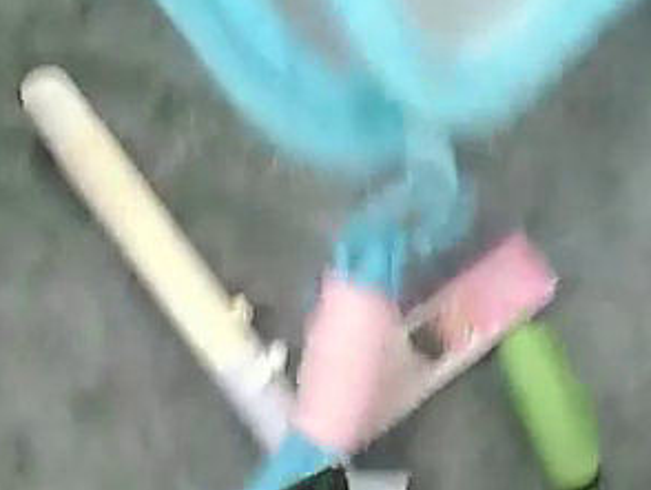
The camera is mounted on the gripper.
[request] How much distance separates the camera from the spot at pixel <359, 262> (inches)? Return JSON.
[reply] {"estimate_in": 8.6}
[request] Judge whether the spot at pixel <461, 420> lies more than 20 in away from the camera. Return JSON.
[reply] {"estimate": false}
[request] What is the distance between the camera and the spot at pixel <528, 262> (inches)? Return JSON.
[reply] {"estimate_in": 9.2}
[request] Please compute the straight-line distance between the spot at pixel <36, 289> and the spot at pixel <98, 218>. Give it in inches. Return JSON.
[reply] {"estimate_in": 0.8}
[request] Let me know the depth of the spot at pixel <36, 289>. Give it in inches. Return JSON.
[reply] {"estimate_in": 8.9}
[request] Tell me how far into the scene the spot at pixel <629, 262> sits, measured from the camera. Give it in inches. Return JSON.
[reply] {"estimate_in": 9.8}
